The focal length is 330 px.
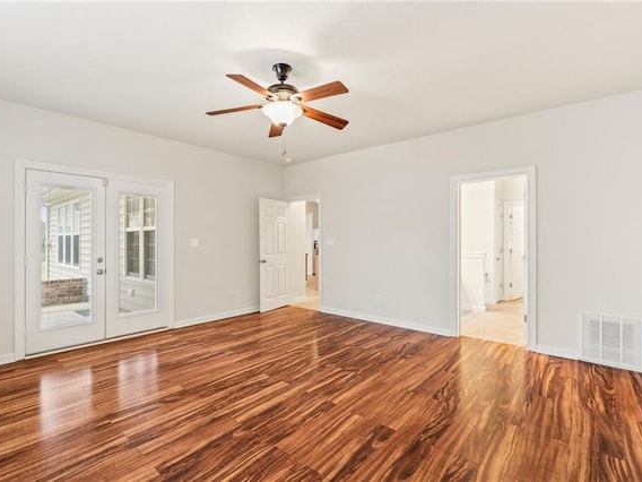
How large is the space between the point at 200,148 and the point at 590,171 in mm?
5100

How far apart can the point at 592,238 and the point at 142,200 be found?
18.2ft

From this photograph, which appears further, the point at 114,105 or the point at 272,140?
the point at 272,140

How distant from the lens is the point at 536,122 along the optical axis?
386 centimetres

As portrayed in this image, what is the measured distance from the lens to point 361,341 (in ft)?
14.0

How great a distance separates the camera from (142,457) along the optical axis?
6.44 ft

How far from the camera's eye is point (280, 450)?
80.6 inches

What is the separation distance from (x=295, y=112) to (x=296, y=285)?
4.58 m

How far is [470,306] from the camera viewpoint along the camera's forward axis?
6.05 m

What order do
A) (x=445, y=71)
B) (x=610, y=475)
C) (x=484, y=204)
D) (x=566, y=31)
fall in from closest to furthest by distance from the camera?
(x=610, y=475), (x=566, y=31), (x=445, y=71), (x=484, y=204)

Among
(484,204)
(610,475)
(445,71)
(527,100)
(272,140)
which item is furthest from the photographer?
(484,204)

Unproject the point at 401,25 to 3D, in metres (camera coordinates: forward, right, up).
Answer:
(2.26, 0.55, 1.48)

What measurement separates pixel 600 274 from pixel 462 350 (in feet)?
5.37

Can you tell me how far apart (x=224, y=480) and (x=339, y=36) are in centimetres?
293

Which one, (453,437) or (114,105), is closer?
(453,437)

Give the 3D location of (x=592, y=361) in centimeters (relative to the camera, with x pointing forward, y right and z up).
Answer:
(354, 288, -128)

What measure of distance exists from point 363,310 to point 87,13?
4.78 m

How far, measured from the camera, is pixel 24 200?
3.55m

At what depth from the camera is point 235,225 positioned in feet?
18.6

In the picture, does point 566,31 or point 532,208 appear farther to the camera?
point 532,208

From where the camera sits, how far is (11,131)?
348 cm

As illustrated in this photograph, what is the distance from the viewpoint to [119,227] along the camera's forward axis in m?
4.30

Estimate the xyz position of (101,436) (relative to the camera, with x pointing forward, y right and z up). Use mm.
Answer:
(2178, -1488, -1318)
